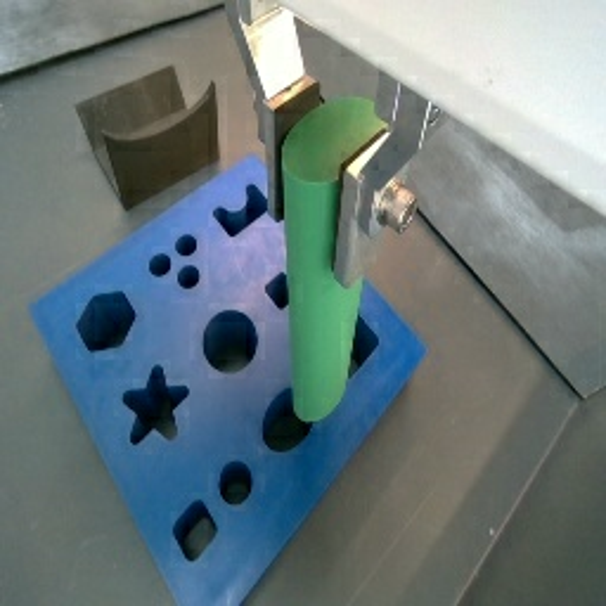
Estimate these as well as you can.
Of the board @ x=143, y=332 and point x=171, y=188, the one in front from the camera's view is the board @ x=143, y=332.
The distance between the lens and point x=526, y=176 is 0.393 m.
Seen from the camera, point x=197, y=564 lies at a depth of 0.228 m.
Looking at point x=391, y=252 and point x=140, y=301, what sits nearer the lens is point x=140, y=301.
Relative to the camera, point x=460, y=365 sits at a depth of 0.366 m.
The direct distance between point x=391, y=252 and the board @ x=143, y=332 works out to 0.269 m.
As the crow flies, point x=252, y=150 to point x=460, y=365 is 0.304 m.
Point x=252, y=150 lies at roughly 0.461 m from the camera.
